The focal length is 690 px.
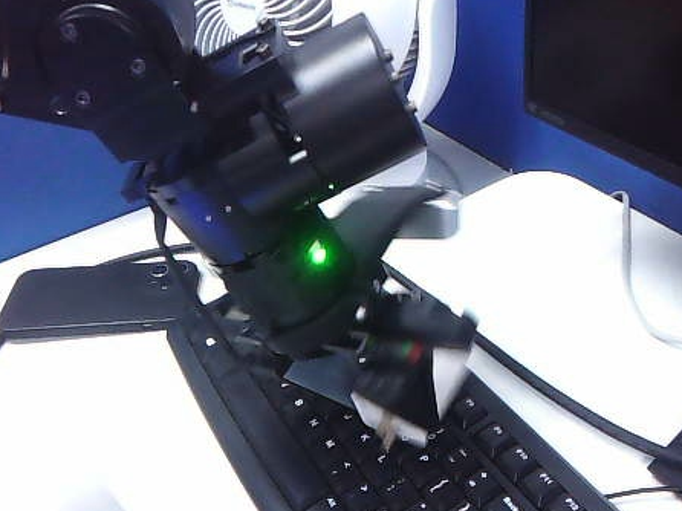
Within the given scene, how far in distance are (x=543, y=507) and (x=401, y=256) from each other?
26.0 cm

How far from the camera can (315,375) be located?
367 millimetres

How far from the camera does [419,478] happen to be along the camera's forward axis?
1.265 feet

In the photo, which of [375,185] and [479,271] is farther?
[375,185]

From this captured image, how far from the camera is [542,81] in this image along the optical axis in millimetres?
445

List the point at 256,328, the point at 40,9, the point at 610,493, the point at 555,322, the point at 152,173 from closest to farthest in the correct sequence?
the point at 40,9 → the point at 152,173 → the point at 256,328 → the point at 610,493 → the point at 555,322

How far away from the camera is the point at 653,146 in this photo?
1.265 ft

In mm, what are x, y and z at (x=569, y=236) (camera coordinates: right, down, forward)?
(193, -16, 576)

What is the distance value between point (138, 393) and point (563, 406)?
291mm

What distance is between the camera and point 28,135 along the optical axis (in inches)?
26.49

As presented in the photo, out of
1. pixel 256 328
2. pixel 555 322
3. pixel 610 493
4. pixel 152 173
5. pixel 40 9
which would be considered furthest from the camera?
pixel 555 322

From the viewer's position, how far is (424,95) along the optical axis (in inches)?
24.30

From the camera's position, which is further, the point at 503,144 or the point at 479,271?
the point at 503,144

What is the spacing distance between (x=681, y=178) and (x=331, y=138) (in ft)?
0.72

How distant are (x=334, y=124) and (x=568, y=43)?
8.18 inches

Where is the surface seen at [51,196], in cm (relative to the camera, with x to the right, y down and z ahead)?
(-28.5, -5.8, 71.2)

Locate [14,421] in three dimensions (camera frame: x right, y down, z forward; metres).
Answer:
(-0.230, 0.118, 0.508)

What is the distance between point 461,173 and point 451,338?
1.523 ft

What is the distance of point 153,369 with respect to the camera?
20.27 inches

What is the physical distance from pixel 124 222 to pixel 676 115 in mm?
559

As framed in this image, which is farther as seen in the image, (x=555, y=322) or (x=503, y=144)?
(x=503, y=144)

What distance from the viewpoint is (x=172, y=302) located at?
58.1 centimetres

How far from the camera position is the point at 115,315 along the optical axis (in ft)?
1.89
